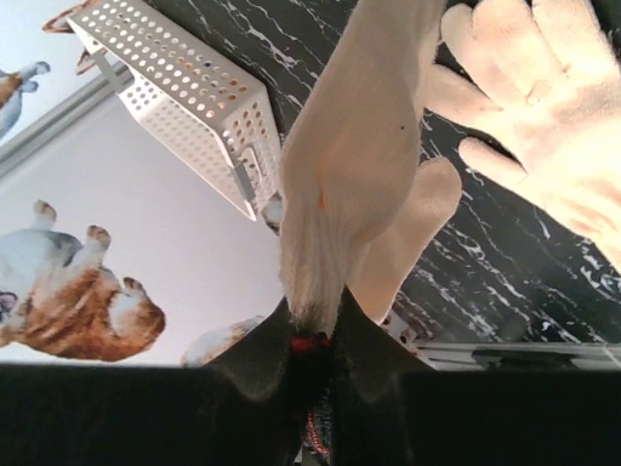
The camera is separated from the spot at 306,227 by 12 cm.
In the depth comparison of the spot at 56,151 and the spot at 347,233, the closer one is the spot at 347,233.
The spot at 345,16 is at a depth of 34 cm.
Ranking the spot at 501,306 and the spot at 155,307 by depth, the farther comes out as the spot at 155,307.
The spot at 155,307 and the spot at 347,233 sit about 76 cm from each other.
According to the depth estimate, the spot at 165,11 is 58 cm from the camera.
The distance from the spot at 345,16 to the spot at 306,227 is 27 cm.
